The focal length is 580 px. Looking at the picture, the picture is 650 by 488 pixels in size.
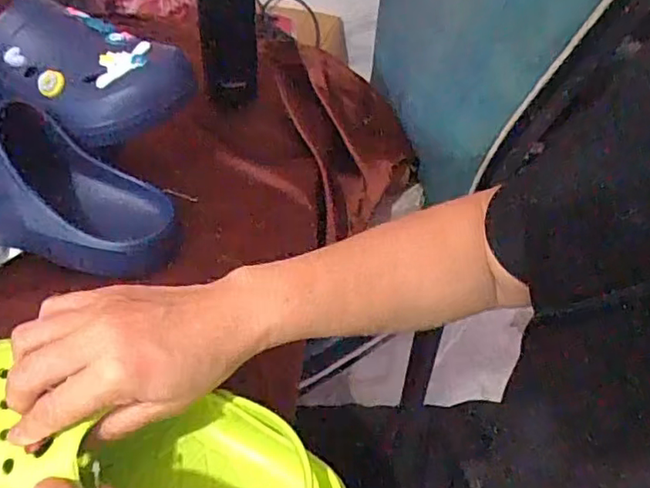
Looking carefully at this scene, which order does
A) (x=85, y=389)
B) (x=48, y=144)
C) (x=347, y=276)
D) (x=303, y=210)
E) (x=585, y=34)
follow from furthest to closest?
(x=303, y=210)
(x=48, y=144)
(x=585, y=34)
(x=347, y=276)
(x=85, y=389)

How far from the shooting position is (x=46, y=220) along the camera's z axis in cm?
49.0

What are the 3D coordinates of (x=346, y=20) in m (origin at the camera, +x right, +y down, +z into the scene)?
(0.064, -0.652, 1.659)

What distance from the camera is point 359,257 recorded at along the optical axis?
1.340 feet

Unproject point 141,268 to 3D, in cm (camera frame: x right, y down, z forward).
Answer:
(-16.6, 2.2, 54.0)

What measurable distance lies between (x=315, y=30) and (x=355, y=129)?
1.106m

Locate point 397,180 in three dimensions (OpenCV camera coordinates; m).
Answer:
(0.087, -0.077, 0.683)

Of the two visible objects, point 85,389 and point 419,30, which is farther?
point 419,30

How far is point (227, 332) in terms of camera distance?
34.4cm

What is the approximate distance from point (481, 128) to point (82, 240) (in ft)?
1.279

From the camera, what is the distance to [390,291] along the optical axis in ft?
1.334

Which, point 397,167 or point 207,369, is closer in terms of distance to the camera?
point 207,369

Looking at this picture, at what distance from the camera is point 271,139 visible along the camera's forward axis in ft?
2.074

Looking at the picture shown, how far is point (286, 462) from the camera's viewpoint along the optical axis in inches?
15.15

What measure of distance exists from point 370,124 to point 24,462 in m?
0.490

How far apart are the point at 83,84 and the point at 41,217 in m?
0.126

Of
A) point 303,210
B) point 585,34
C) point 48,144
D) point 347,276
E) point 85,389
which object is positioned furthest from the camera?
point 303,210

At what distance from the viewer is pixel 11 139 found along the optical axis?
0.504 meters

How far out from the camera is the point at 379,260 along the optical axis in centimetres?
40.8

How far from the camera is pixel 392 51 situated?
2.342ft

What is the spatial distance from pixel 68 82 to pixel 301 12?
1.240 metres

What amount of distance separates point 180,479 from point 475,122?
0.423 meters

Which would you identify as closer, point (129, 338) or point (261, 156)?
point (129, 338)
